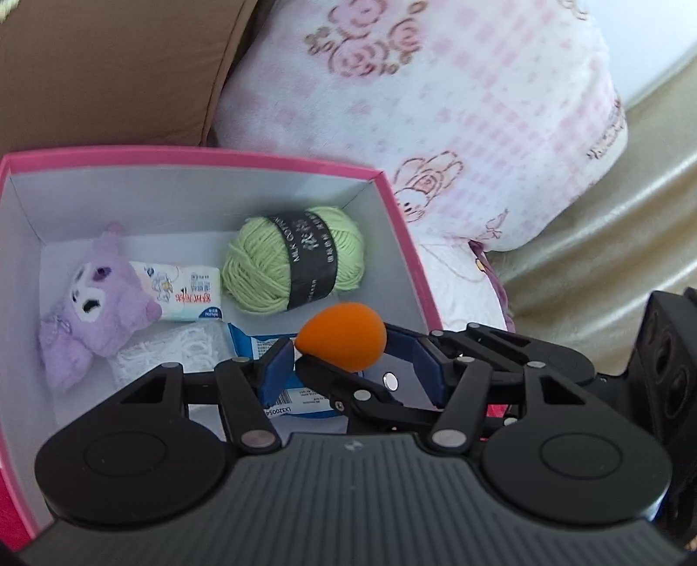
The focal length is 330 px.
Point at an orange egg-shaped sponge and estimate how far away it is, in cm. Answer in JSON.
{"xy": [342, 335], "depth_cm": 16.4}
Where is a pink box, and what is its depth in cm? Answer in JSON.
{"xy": [405, 244], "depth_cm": 25.4}
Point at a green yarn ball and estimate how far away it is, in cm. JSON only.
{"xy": [296, 266], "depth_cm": 22.7}
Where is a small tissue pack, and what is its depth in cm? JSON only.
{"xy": [183, 292], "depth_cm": 21.7}
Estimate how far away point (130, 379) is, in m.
0.167
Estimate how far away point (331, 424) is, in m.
0.250
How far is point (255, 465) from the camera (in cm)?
5.2
